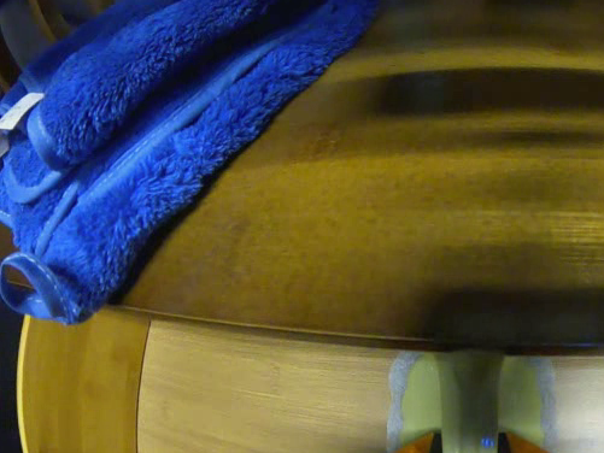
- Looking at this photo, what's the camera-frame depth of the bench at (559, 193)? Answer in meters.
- roughly 0.073 meters
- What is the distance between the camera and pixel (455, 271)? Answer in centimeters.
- roughly 7.5 centimeters
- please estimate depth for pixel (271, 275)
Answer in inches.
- roughly 3.8 inches
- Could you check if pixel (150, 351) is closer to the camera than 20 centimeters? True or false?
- false
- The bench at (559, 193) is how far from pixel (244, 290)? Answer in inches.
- roughly 3.1 inches
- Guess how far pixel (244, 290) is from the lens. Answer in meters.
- roughly 0.097 meters
